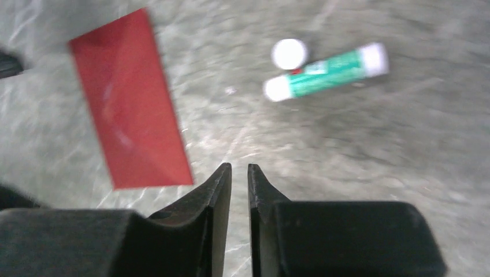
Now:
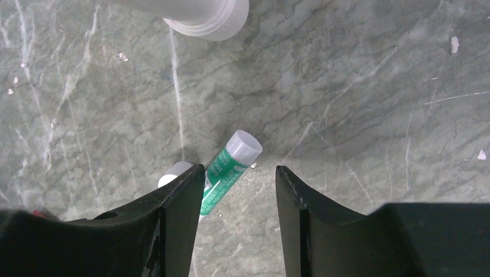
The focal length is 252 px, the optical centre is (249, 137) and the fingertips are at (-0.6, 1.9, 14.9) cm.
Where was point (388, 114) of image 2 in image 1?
out of view
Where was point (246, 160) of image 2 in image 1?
[366, 69]
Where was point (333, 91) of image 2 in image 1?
out of view
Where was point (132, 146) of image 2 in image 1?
[269, 3]
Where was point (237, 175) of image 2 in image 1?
[349, 79]
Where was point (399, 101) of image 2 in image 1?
out of view
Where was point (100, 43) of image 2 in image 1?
out of view
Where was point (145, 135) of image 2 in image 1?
[290, 0]
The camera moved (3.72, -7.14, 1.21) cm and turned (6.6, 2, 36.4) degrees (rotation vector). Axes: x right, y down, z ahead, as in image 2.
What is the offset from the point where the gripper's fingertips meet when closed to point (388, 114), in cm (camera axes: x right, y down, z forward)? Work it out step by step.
In image 1: out of view, so can't triangulate
Depth ≈ 14.5 cm
Right of the camera = (x - centre x) · depth / focal length = (388 - 249) · 14.5 / 252 = 8.0 cm
Down from the camera = (y - centre y) · depth / focal length = (114 - 137) · 14.5 / 252 = -1.3 cm
Offset = (right, down, depth) - fingertips = (8.0, -1.3, 14.5) - (-0.6, 1.9, 14.9) = (8.6, -3.2, -0.4) cm
Between the fingers? no
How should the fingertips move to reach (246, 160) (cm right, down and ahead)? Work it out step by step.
In image 1: (366, 69)
Lens distortion: small
Corrected for the turn = (366, 69) rotated by (-6.6, -2, -36.4) degrees = (301, 48)
Disparity in y = 48 - 160 = -112 px
Pixels from centre = 48 - 137 = -89 px
Depth = (focal length · move down - pixels from centre · move ahead) / disparity = (252 · (-7.14) - (-89) · 1.21) / (-112) = (-1799.28 - (-107.69)) / (-112) = -1691.59 / (-112) = 15.1 cm
Right of the camera = (x - centre x) · depth / focal length = (246 - 249) · 15.1 / 252 = -0.2 cm
Down from the camera = (y - centre y) · depth / focal length = (160 - 137) · 15.1 / 252 = 1.4 cm
Offset = (right, down, depth) - fingertips = (-0.2, 1.4, 15.1) - (-0.6, 1.9, 14.9) = (0.4, -0.5, 0.2) cm
Between the fingers? yes
